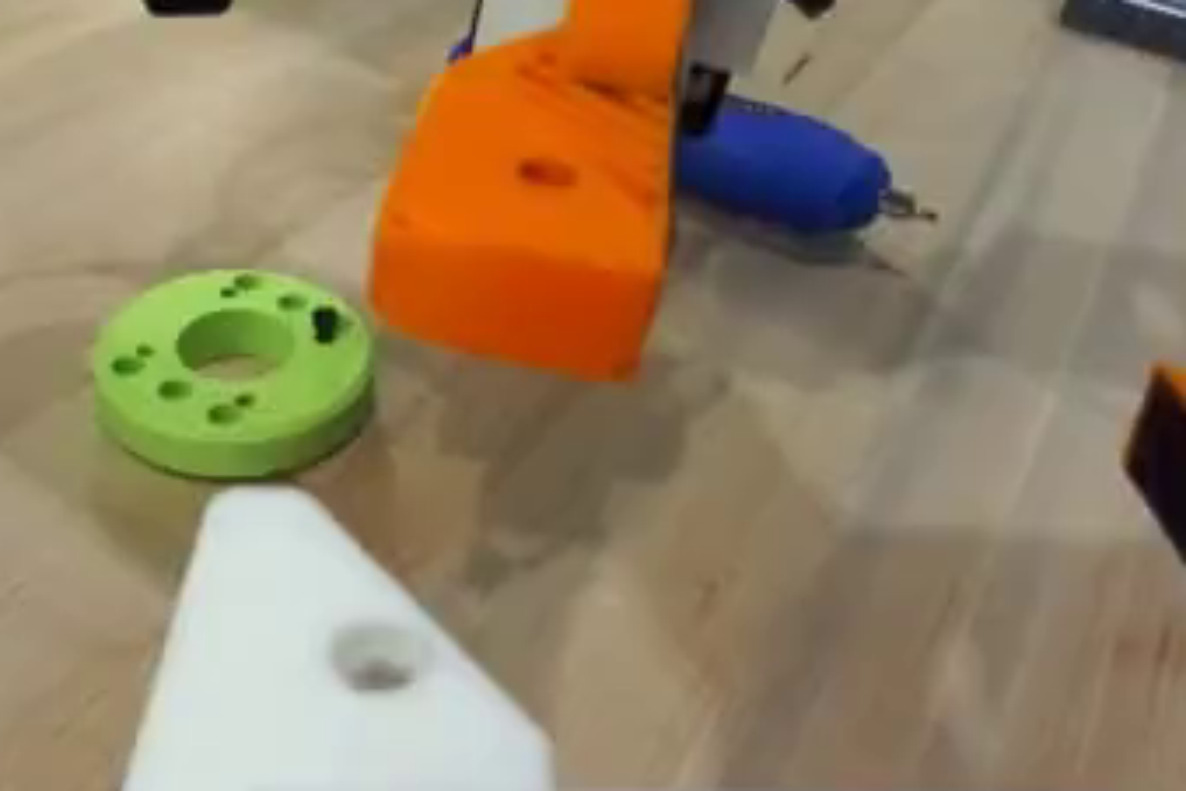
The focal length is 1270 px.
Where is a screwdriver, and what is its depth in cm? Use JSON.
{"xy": [785, 166], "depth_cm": 52.0}
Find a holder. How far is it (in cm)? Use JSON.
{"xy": [355, 708], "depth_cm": 12.7}
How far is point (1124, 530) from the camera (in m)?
0.419
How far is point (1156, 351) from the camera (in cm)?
50.7
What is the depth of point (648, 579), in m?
0.379
